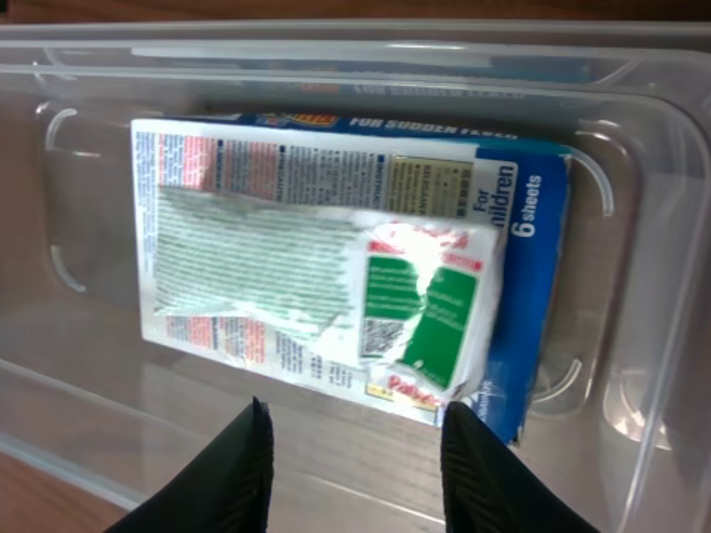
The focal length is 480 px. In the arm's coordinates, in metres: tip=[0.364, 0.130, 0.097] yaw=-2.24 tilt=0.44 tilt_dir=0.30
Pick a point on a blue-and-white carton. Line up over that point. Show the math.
Blue-and-white carton: at (317, 172)
Spot straight below the gripper: (419, 354)
Gap right in the image ≈ -0.044 m
Gap up in the image ≈ 0.052 m
Image right, in the arm's axes = (cos(yaw), sin(yaw)) = (cos(-2.24), sin(-2.24)) = (-0.620, -0.784)
Image up, in the arm's axes = (-sin(yaw), cos(yaw)) = (0.784, -0.620)
Move = gap right × image right + gap up × image up = -0.044 × (-0.620, -0.784) + 0.052 × (0.784, -0.620) = (0.068, 0.002) m
Target = tip + move = (0.364, 0.130) + (0.068, 0.002) = (0.432, 0.132) m
Length of the move = √(0.068² + 0.002²) = 0.068 m
Already lined up (within 0.02 m)? 0.068 ≥ 0.02, so no
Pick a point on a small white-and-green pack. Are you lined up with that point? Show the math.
Small white-and-green pack: at (428, 320)
Spot straight below the gripper: (419, 354)
Gap right in the image ≈ 0.003 m
Gap up in the image ≈ 0.010 m
Image right, in the arm's axes = (cos(yaw), sin(yaw)) = (cos(-2.24), sin(-2.24)) = (-0.620, -0.784)
Image up, in the arm's axes = (-sin(yaw), cos(yaw)) = (0.784, -0.620)
Move = gap right × image right + gap up × image up = 0.003 × (-0.620, -0.784) + 0.010 × (0.784, -0.620) = (0.006, -0.009) m
Target = tip + move = (0.364, 0.130) + (0.006, -0.009) = (0.370, 0.121) m
Length of the move = √(0.006² + (-0.009)²) = 0.011 m
Lined up (within 0.02 m)? 0.011 < 0.02, so yes
